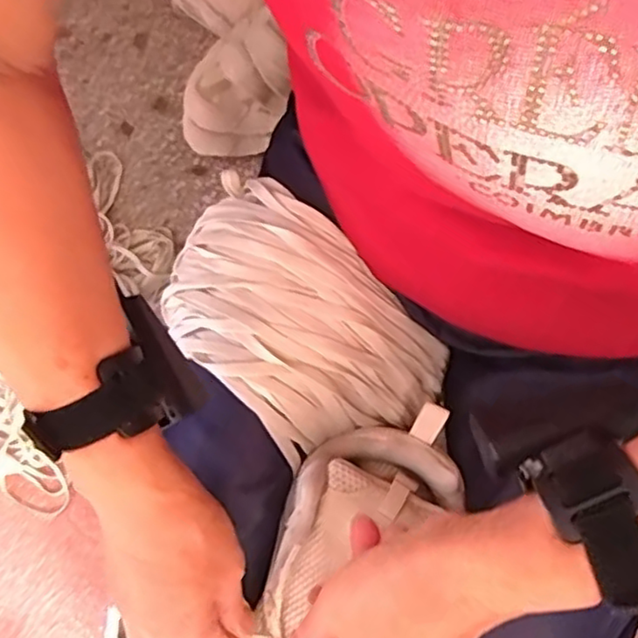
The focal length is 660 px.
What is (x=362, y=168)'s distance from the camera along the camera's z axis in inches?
12.91

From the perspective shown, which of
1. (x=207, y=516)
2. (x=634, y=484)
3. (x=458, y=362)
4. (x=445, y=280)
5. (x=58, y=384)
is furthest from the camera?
(x=458, y=362)

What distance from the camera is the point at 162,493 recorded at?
11.56 inches

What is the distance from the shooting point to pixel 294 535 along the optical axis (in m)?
0.367

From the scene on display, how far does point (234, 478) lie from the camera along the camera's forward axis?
0.379 meters

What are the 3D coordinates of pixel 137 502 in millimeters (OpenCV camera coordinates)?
(-80, 81, 292)

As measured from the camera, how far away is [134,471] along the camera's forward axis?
286mm

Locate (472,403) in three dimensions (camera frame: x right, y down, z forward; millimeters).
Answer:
(97, 54, 419)

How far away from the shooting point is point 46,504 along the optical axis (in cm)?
79.5

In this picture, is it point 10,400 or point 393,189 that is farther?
point 10,400

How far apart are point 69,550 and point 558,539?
2.256 ft

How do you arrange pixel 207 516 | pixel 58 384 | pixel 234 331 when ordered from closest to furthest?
pixel 58 384 < pixel 207 516 < pixel 234 331

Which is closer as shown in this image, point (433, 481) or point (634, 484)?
point (634, 484)

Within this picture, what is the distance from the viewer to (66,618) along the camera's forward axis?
755mm

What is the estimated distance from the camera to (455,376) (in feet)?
1.478

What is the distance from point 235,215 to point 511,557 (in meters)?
0.266

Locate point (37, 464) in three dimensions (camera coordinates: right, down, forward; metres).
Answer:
(-0.342, 0.177, 0.804)

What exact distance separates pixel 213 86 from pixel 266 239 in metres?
0.568

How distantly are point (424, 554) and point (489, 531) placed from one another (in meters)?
0.027

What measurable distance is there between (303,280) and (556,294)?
0.472ft

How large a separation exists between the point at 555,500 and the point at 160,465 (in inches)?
6.53

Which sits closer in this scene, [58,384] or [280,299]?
[58,384]

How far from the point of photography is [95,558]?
77.2cm
